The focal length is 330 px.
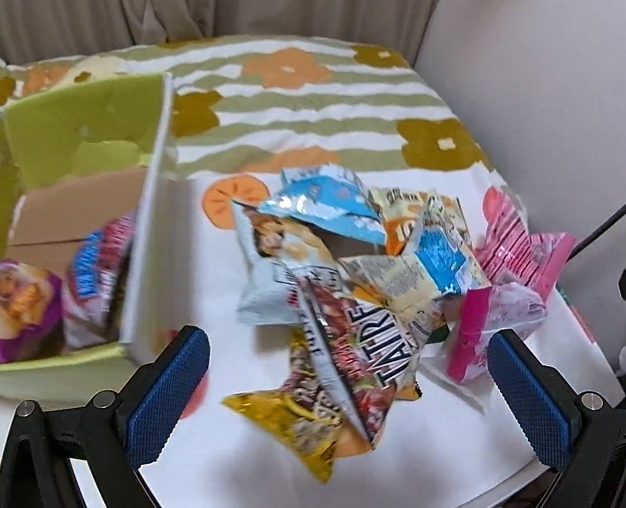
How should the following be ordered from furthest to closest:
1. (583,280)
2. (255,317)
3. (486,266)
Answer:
(583,280) → (486,266) → (255,317)

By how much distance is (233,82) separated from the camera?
0.84 meters

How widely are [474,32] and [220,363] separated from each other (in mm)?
1274

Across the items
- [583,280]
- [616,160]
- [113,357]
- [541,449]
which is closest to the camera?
[541,449]

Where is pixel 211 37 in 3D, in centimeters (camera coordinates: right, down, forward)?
(-44.7, -88.1, 110.9)

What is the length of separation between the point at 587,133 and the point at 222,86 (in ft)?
3.28

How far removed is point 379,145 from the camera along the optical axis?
757 millimetres

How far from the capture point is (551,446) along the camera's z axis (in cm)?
5.7

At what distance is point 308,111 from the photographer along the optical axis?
81.6 cm

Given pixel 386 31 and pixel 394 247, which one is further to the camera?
pixel 386 31

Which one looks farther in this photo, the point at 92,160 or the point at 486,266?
the point at 92,160

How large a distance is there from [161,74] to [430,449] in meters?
0.46

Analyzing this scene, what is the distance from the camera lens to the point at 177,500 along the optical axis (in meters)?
0.19

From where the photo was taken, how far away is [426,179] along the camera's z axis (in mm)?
443

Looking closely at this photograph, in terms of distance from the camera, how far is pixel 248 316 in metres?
0.24

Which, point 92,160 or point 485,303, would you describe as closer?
point 485,303

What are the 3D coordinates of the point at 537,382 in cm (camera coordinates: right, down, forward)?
(6.1, 3.7, 7.1)

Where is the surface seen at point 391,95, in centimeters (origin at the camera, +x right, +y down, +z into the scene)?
(23.3, -49.0, 91.4)

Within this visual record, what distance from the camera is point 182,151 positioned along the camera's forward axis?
0.66 m

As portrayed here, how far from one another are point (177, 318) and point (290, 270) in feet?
0.40

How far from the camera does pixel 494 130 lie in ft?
3.03

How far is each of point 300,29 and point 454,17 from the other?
63.9 cm

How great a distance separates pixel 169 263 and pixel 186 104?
627 millimetres
